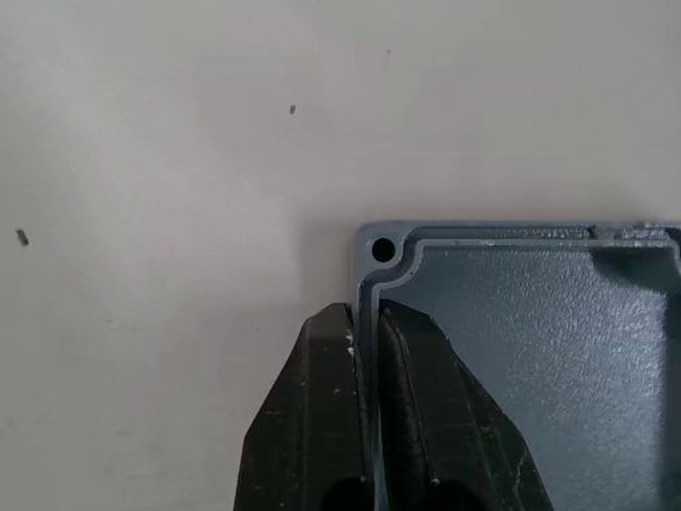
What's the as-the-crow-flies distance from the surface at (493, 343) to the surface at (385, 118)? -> around 1.9in
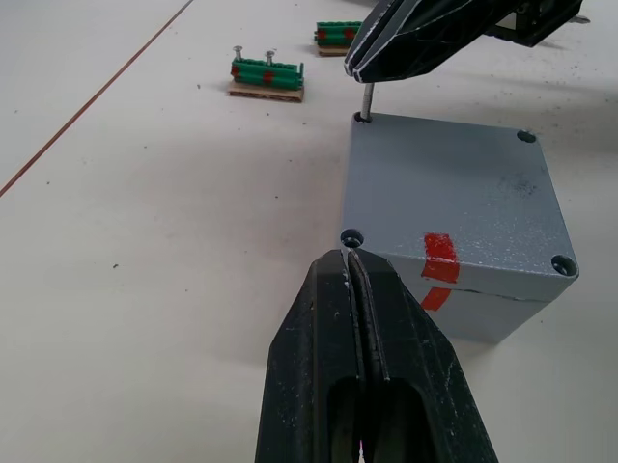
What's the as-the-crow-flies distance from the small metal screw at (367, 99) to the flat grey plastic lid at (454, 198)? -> around 2.0in
